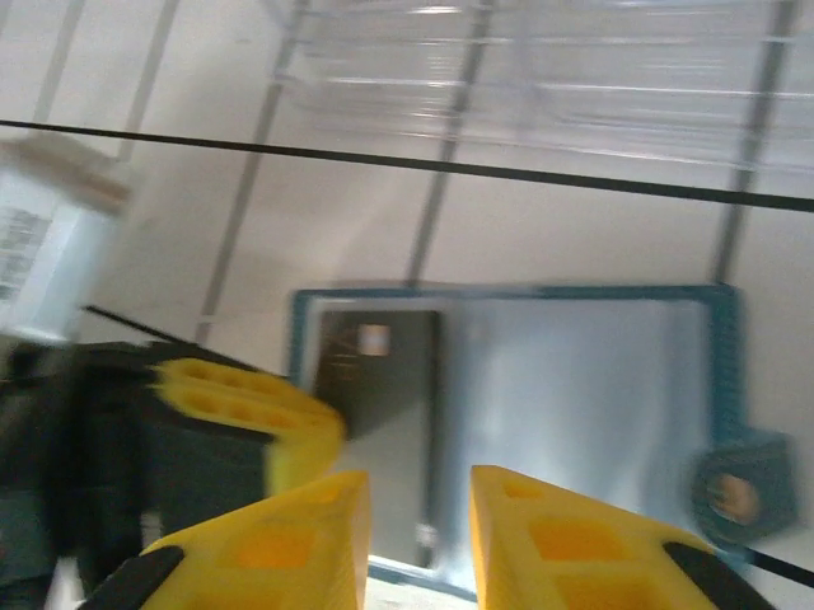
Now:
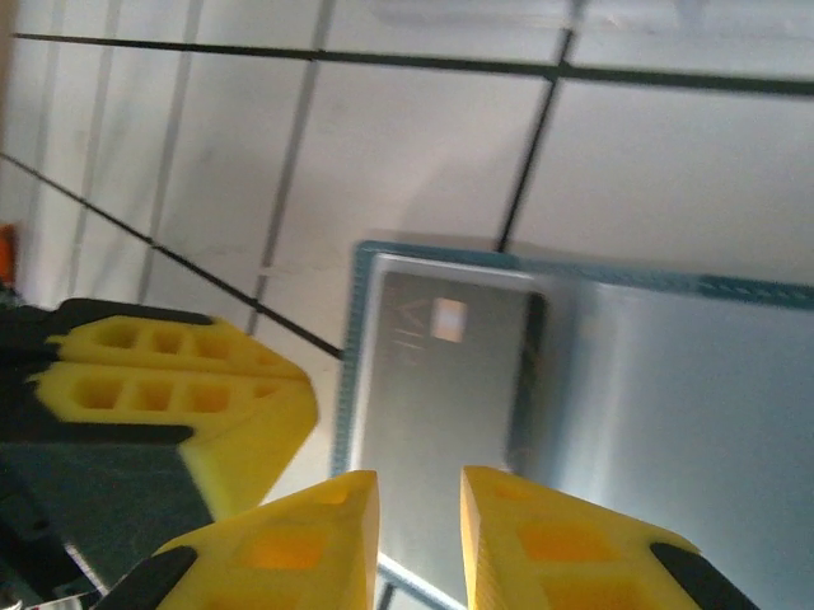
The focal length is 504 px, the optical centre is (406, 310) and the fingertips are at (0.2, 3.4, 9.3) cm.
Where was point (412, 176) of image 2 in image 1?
[337, 238]
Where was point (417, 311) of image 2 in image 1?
[350, 338]
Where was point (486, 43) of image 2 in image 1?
[390, 146]
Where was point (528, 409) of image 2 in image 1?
[438, 399]
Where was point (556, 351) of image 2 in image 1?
[453, 352]
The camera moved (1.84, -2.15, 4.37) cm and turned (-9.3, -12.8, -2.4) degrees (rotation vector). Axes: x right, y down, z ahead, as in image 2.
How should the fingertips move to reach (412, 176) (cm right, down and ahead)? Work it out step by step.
Match in image 1: (337, 238)
Lens distortion: small
Without the rotation = (337, 238) rotated by (9.3, 12.8, 2.4) degrees = (455, 151)
Shift in x = 455 − 412 = 43 px
Pixels from centre = 455 − 406 = 49 px
Depth = (focal length × move right − pixels from centre × move ahead) ÷ shift = (504 × 1.84 − 49 × 4.37) ÷ 43 = (927.36 − 214.13) ÷ 43 = 713.23 ÷ 43 = 16.6 cm
Right of the camera = (x − centre x) × depth ÷ focal length = (412 − 406) × 16.6 ÷ 504 = 0.2 cm
Down from the camera = (y − centre y) × depth ÷ focal length = (176 − 310) × 16.6 ÷ 504 = -4.4 cm
From the fingertips = (right, down, depth) − fingertips = (0.2, -4.4, 16.6) − (0.2, 3.4, 9.3) = (0.0, -7.8, 7.3) cm
Would the fingertips close on that exact spot? no
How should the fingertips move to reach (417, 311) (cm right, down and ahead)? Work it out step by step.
Match in image 1: (350, 338)
Lens distortion: small
Without the rotation = (350, 338) rotated by (9.3, 12.8, 2.4) degrees = (464, 256)
Shift in y = 256 − 311 = -55 px
Pixels from centre = 256 − 310 = -54 px
Depth = (focal length × move down − pixels from centre × move ahead) ÷ shift = (504 × (-2.15) − (-54) × 4.37) ÷ (-55) = (-1083.6 − (-235.98)) ÷ (-55) = -847.62 ÷ (-55) = 15.4 cm
Right of the camera = (x − centre x) × depth ÷ focal length = (417 − 406) × 15.4 ÷ 504 = 0.3 cm
Down from the camera = (y − centre y) × depth ÷ focal length = (311 − 310) × 15.4 ÷ 504 = 0.0 cm
From the fingertips = (right, down, depth) − fingertips = (0.3, 0.0, 15.4) − (0.2, 3.4, 9.3) = (0.1, -3.4, 6.1) cm
Would the fingertips close on that exact spot? no
